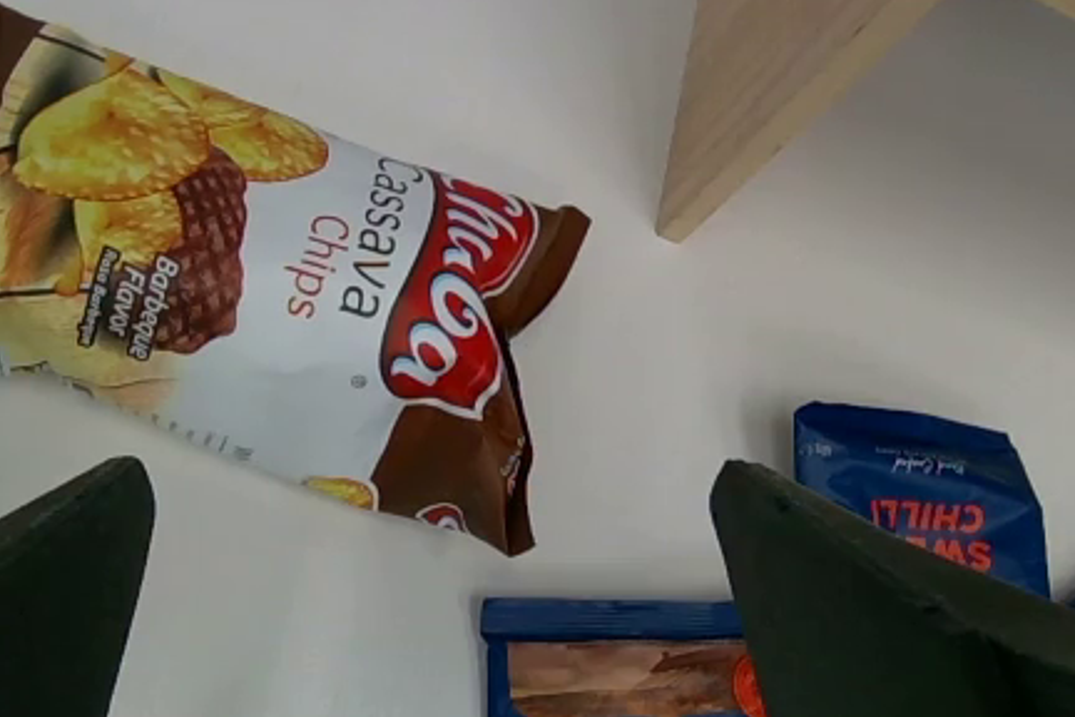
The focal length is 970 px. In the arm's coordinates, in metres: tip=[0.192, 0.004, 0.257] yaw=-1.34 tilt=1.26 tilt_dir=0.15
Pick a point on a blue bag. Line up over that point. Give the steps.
Blue bag: at (941, 481)
Going straight down, the gripper lands at: (272, 649)
Gap right in the picture ≈ 0.291 m
Gap up in the picture ≈ 0.082 m
Picture right, in the arm's axes = (cos(yaw), sin(yaw)) = (cos(-1.34), sin(-1.34)) = (0.229, -0.973)
Picture up, in the arm's axes = (-sin(yaw), cos(yaw)) = (0.973, 0.229)
Move = gap right × picture right + gap up × picture up = 0.291 × (0.229, -0.973) + 0.082 × (0.973, 0.229) = (0.146, -0.264) m
Target = tip + move = (0.192, 0.004) + (0.146, -0.264) = (0.338, -0.260) m
Length of the move = √(0.146² + (-0.264)²) = 0.302 m
Lined up before moving (within 0.02 m)? 0.302 ≥ 0.02, so no
